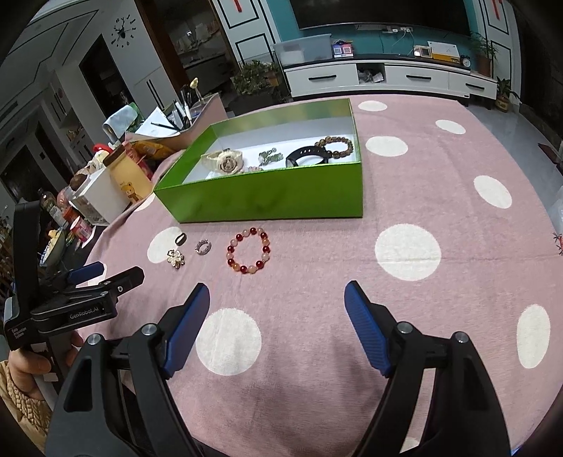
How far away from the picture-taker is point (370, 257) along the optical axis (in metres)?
0.199

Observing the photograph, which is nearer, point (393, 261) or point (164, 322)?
point (164, 322)

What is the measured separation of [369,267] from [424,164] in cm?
19.5

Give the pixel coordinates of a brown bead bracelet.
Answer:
(334,146)

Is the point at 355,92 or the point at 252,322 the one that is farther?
the point at 355,92

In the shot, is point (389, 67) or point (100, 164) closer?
point (100, 164)

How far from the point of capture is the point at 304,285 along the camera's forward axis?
0.660ft

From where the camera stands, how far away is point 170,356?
0.205ft

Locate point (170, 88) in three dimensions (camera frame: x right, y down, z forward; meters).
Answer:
(-1.334, -1.740, 2.028)

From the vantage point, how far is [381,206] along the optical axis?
234mm

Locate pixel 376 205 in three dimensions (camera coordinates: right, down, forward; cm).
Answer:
(11.6, -2.7, 23.7)

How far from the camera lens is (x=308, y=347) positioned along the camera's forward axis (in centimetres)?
16.2

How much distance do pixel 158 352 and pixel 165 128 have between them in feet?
1.817

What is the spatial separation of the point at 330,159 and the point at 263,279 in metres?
0.208

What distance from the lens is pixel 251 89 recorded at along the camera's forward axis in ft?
5.634

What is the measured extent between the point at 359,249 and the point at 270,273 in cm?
9.4

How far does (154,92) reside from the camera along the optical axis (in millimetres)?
2082

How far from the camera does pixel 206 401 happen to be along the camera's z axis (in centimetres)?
14.4
